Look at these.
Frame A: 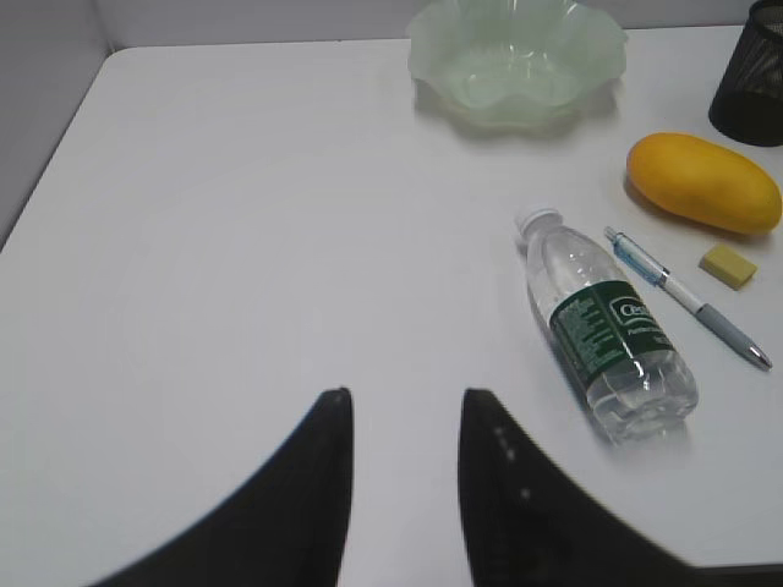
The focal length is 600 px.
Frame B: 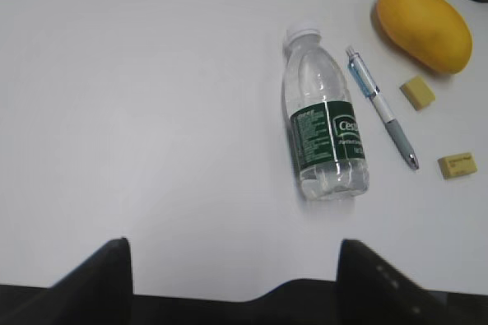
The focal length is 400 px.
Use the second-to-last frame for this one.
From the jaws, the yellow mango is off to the right as seen in the photo.
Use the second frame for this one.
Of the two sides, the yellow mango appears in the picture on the right.
